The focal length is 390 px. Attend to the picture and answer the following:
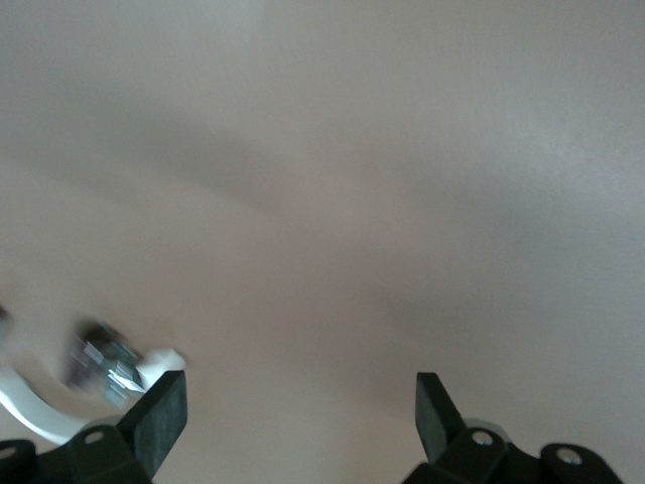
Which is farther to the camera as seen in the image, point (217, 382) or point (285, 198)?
point (217, 382)

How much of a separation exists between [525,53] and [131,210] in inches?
12.24

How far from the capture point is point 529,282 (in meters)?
0.323

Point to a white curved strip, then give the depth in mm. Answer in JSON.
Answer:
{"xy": [38, 412], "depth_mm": 393}

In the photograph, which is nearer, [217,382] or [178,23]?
[178,23]

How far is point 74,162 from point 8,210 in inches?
3.02

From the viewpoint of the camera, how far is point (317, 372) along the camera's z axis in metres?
0.370

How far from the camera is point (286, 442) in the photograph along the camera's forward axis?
40.8 cm

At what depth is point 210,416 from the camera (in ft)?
1.310

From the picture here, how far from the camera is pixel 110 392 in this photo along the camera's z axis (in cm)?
36.8

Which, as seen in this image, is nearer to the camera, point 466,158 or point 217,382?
point 466,158

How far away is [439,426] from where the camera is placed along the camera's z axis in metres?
0.116

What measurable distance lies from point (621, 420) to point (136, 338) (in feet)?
1.549

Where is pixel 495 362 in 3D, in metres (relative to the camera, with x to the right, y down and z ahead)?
(0.156, 0.106, 0.356)

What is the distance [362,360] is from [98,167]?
0.904ft

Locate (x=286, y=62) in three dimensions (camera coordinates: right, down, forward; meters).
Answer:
(-0.027, -0.126, 0.265)

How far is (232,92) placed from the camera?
0.275 meters

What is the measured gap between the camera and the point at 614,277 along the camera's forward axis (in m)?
0.318
